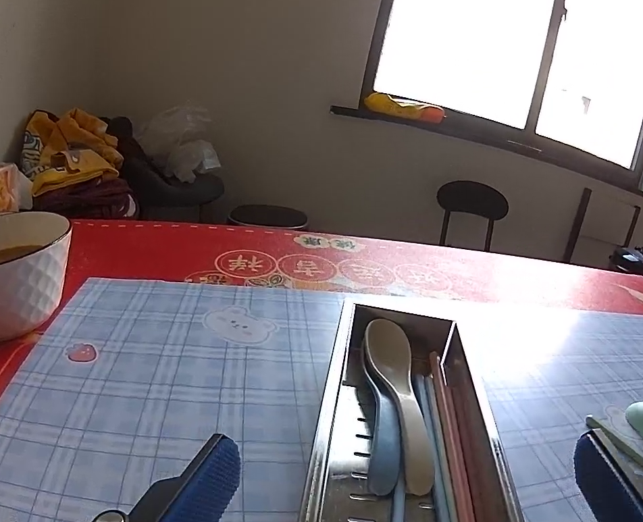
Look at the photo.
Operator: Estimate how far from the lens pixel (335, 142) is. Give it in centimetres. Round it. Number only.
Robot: 127
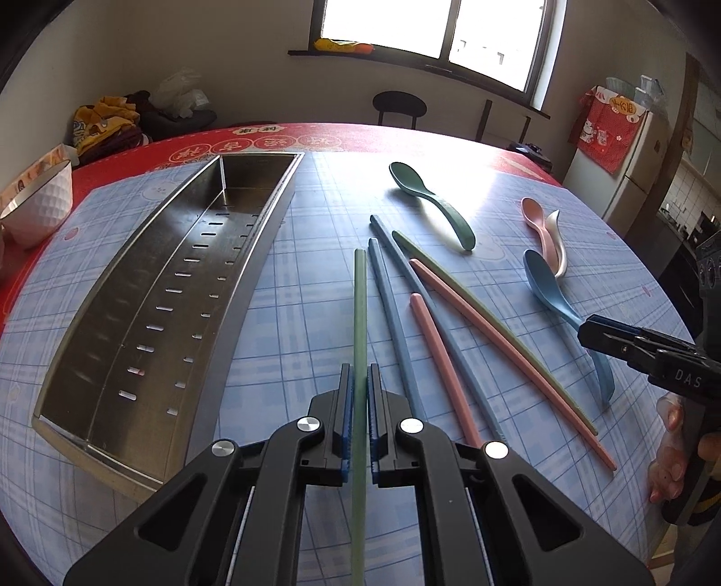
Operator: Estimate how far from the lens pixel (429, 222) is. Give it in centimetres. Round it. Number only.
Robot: 25
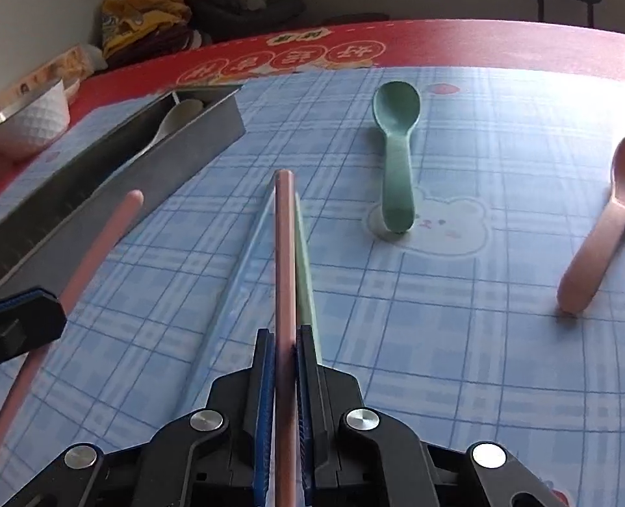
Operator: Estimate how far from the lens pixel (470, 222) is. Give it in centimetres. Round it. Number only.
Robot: 19
